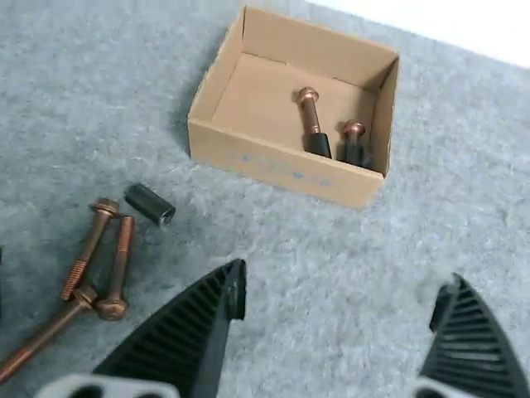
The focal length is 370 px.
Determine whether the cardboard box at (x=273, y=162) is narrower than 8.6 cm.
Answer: no
